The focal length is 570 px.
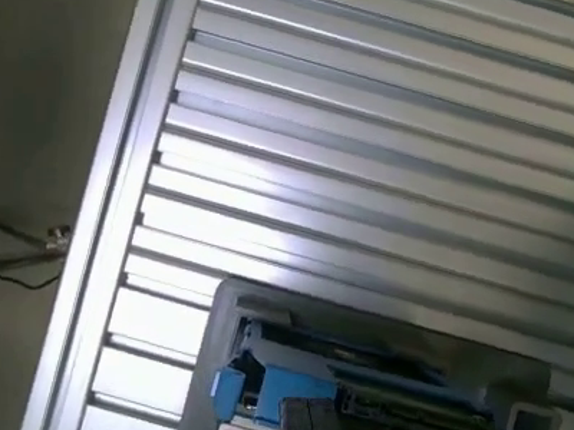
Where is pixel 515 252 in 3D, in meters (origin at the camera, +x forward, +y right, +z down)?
(0.359, 0.144, 0.024)

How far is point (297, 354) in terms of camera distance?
0.23 metres

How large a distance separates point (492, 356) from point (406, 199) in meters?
0.11

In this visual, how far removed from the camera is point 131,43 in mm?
355

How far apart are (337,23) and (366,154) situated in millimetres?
84

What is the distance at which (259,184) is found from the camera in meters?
0.36

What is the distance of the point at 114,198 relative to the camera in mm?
358

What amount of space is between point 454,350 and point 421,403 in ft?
0.49

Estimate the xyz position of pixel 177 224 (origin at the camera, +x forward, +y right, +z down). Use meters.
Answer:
(0.356, -0.070, 0.006)

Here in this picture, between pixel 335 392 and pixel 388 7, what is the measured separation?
25.7 cm

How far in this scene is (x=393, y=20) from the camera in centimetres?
36.1

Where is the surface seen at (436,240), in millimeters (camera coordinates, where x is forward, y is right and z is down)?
(358, 94, 16)

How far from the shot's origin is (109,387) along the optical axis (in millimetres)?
350

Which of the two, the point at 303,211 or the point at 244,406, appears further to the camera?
the point at 303,211

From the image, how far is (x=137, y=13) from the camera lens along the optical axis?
35.6cm

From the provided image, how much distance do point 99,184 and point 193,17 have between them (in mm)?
120

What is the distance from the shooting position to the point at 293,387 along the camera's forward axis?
194mm

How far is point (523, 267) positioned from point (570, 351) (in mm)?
63

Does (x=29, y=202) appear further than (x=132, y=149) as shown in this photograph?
Yes

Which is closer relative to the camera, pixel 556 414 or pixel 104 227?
pixel 556 414

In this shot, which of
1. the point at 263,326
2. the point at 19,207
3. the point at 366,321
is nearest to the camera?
the point at 263,326

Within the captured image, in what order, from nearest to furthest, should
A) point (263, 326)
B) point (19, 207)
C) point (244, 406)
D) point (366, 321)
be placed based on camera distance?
1. point (244, 406)
2. point (263, 326)
3. point (366, 321)
4. point (19, 207)

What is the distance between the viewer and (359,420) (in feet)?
0.66
